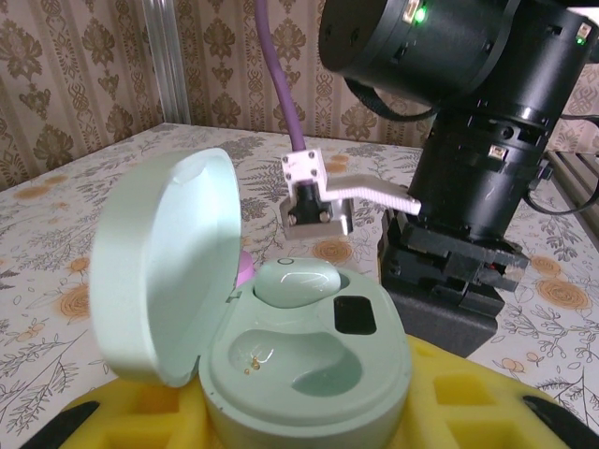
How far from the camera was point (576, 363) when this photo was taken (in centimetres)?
24.7

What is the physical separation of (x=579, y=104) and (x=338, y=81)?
0.393 m

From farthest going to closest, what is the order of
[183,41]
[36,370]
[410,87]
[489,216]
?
1. [183,41]
2. [36,370]
3. [489,216]
4. [410,87]

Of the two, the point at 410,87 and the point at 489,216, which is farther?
the point at 489,216

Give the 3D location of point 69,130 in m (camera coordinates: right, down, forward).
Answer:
(-0.373, -0.151, 0.577)

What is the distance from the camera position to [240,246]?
0.102 meters

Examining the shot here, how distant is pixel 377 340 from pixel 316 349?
0.038 feet

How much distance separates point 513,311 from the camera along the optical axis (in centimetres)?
29.1

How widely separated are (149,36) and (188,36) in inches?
2.93

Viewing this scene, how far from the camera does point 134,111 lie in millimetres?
701

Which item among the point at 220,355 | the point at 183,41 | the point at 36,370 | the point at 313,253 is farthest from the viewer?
the point at 183,41

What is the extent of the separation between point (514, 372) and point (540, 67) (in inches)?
7.53

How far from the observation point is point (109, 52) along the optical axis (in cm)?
62.4

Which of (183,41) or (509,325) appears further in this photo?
(183,41)

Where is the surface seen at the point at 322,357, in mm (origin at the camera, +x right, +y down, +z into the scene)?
(4, 25, 69)

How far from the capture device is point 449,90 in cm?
15.4

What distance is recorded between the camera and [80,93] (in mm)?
585

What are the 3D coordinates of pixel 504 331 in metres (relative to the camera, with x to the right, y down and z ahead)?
(0.152, 0.080, 0.272)

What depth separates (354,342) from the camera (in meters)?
0.068

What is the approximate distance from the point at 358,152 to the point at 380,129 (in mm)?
113

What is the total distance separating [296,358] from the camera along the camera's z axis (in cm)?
6.9
